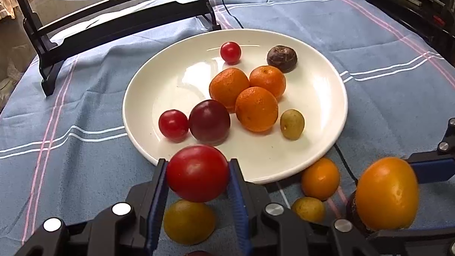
**Question:** How wide does the hand have to open to take the red tomato at (197, 178)?
Options: 0.080 m | 0.049 m | 0.030 m
**Answer:** 0.030 m

**Question:** From the camera's point of view, which is nearer: the white plate at (331, 72) or the red tomato at (197, 178)?
Options: the red tomato | the white plate
**Answer:** the red tomato

